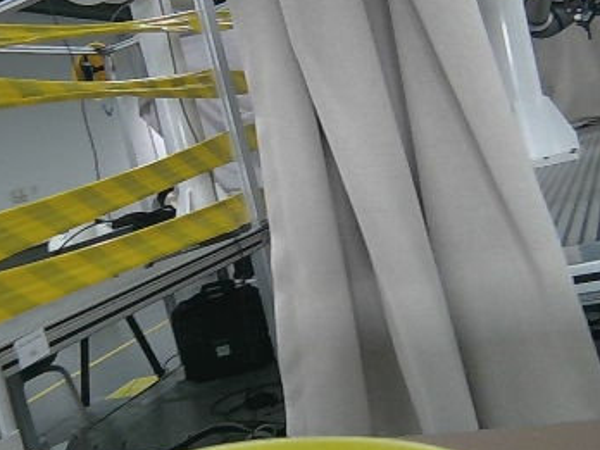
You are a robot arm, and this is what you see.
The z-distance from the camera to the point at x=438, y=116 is 35.7in.
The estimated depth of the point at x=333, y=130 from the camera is 36.1in.
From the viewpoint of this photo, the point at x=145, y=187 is 75.9in away.
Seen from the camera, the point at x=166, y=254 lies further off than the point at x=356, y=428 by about 38.2in.
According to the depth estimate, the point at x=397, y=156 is 36.1in from the camera.
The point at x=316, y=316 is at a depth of 38.3in.
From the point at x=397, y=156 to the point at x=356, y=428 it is 13.1in.
